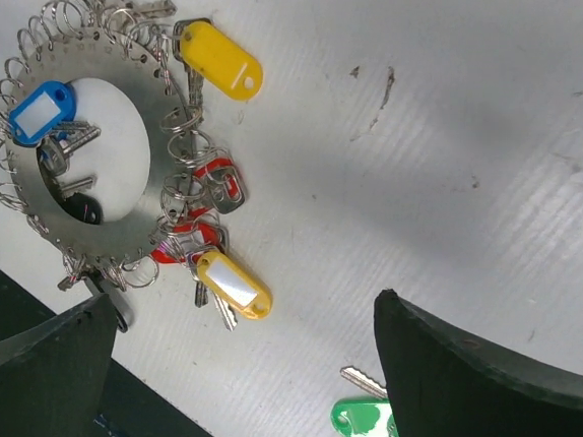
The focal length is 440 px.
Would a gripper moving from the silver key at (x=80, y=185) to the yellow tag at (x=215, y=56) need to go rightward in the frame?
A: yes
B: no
A

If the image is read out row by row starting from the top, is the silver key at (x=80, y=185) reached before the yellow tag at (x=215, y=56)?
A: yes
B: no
B

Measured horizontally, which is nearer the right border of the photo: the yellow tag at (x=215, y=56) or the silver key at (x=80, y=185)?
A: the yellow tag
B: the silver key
A

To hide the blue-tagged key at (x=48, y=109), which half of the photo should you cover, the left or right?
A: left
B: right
A

